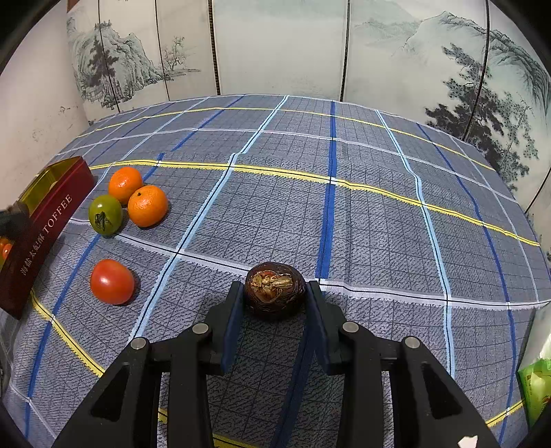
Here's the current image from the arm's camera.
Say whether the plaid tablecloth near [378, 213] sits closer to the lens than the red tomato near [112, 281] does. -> no
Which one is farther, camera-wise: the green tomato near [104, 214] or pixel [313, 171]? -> pixel [313, 171]
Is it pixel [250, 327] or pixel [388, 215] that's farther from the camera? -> pixel [388, 215]
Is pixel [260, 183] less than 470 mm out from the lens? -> yes
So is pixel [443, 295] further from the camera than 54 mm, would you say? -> yes
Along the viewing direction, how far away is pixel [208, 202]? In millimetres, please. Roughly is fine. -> 182 mm
